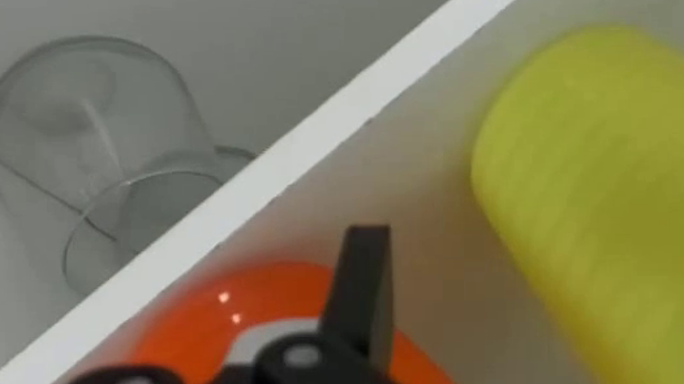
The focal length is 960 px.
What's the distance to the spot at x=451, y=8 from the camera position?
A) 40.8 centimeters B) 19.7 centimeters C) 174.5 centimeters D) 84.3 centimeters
B
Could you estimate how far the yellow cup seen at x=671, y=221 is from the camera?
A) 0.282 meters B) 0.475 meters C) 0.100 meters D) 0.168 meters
D
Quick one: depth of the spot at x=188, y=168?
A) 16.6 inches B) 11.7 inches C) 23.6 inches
A
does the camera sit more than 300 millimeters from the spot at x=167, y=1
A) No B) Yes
B
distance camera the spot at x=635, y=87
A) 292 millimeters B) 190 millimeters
B
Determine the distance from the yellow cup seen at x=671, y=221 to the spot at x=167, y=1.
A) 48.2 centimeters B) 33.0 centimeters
B
